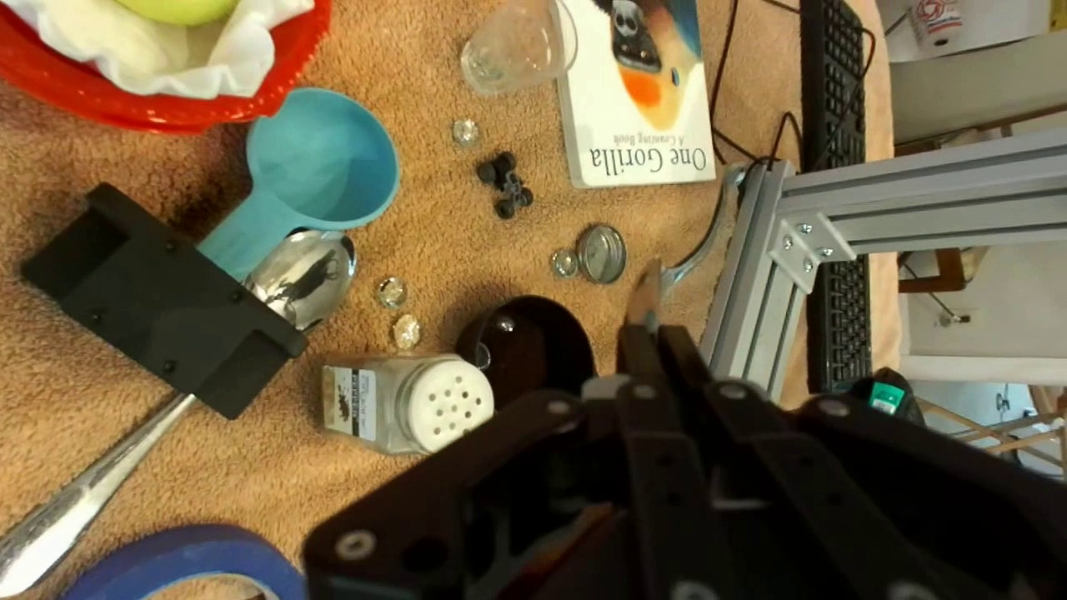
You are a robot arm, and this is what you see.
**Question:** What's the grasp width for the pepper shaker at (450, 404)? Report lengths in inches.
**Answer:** My estimate is 1.6in.

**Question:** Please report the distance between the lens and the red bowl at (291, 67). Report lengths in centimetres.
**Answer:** About 26.8cm.

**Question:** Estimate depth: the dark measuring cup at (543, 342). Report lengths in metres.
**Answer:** Roughly 0.410m.

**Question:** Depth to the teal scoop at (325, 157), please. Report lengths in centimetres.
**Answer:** About 32.1cm.

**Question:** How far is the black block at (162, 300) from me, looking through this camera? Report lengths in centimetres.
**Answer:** 23.4cm.

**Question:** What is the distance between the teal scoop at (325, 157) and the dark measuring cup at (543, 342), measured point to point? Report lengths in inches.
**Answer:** The distance is about 7.0in.

